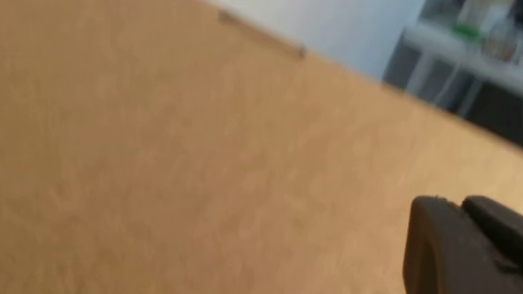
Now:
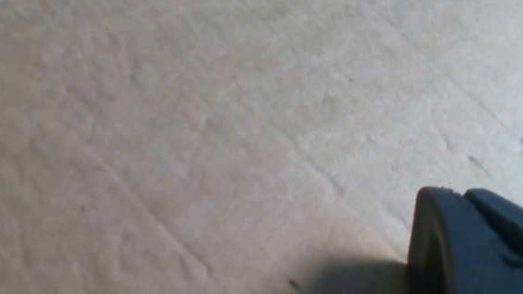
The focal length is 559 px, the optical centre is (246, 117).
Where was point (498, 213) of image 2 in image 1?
on the gripper
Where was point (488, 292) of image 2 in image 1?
on the gripper
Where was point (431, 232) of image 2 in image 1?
on the gripper
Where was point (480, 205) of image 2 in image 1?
on the gripper
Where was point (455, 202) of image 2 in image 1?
on the gripper
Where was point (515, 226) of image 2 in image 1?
on the gripper
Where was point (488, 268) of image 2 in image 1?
on the gripper
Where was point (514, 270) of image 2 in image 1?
on the gripper
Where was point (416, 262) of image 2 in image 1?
on the gripper
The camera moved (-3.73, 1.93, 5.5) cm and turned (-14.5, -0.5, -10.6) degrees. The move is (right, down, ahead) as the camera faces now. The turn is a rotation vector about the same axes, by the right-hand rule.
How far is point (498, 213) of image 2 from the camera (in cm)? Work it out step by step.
In image 1: it moves with the camera, so can't triangulate
Estimated depth ≈ 10.1 cm
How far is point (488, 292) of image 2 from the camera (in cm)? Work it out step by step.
In image 1: it moves with the camera, so can't triangulate
Estimated depth ≈ 7.5 cm
